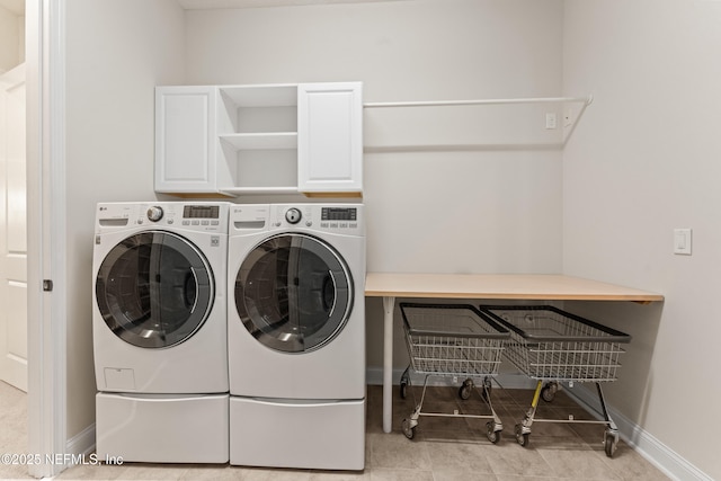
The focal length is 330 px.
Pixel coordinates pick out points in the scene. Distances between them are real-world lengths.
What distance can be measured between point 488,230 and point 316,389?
1.64 metres

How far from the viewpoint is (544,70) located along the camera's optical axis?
7.82 ft

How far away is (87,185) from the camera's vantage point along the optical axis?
1646 millimetres

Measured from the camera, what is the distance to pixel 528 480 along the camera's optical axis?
4.86 feet

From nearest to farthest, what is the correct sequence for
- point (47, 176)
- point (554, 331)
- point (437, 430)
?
point (47, 176) → point (437, 430) → point (554, 331)

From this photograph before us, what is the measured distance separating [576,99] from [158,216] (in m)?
2.51

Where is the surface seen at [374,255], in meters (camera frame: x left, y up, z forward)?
(-0.11, -0.11, 2.45)

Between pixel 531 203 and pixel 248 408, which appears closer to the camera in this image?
pixel 248 408

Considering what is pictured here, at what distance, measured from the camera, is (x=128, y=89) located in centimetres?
195

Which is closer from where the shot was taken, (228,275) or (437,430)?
(228,275)

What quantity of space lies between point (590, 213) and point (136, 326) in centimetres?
266

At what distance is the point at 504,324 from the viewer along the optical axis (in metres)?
1.86

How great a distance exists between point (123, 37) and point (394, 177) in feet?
6.14

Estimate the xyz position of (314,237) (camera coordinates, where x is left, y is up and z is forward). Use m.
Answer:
(0.22, 0.02, 1.54)

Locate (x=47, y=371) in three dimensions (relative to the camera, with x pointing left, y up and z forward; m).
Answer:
(1.42, -0.59, 1.48)

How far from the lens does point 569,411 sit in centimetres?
206

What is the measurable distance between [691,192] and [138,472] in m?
2.80

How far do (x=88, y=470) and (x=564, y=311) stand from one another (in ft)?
9.15

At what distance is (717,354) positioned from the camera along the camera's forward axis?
4.26 ft

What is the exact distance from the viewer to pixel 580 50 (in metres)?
2.17

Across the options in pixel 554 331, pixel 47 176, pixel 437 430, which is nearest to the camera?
pixel 47 176

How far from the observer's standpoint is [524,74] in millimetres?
2391
